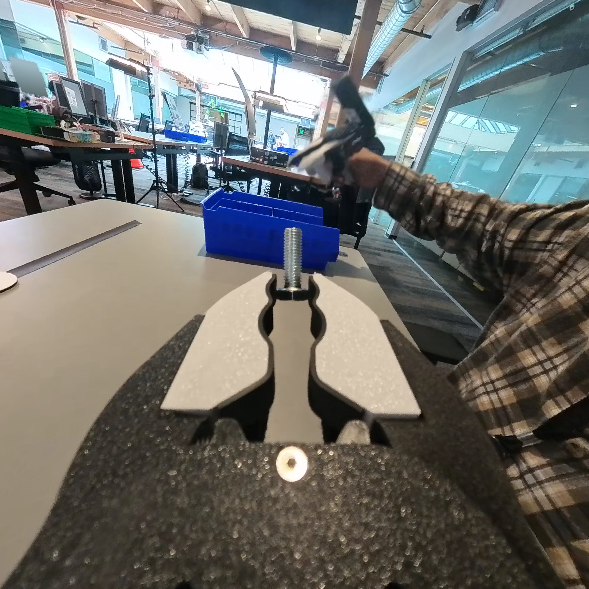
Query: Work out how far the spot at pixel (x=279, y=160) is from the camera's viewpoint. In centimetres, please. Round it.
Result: 186 centimetres
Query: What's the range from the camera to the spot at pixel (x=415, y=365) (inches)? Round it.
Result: 3 inches
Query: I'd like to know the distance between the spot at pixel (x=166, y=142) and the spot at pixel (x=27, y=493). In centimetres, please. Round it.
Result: 366 centimetres
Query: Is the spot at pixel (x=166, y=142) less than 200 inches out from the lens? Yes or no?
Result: yes
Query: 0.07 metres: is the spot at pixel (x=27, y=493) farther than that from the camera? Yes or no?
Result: yes
